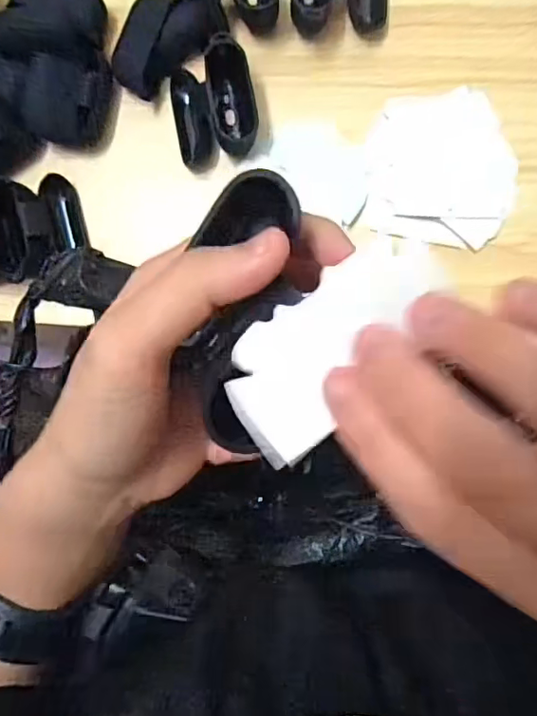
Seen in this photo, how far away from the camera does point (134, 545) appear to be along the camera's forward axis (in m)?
0.246

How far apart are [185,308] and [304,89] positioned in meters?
0.289

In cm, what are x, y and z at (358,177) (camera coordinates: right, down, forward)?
(6.0, -12.2, 36.4)

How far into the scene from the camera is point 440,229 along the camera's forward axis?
0.353 metres

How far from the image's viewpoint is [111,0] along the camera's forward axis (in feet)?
1.220

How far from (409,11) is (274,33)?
0.091 meters

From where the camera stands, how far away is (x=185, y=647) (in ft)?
0.792

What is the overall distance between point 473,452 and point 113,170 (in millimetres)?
334

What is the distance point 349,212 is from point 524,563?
0.273 m

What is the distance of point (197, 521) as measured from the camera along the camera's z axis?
0.259 metres

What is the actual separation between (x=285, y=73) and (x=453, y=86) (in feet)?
0.375

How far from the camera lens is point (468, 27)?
1.183 feet

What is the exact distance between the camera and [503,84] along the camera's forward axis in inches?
14.16

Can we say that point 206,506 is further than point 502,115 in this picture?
No

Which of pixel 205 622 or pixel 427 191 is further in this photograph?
pixel 427 191

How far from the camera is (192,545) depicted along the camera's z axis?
0.837ft

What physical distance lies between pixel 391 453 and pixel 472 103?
32.2 cm

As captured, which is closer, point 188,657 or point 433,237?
point 188,657

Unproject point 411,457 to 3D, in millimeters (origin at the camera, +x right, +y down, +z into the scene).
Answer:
(33, 23, 126)

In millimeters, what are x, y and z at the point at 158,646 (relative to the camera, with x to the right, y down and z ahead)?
(-49, 127, 239)

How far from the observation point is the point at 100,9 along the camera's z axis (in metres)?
0.368
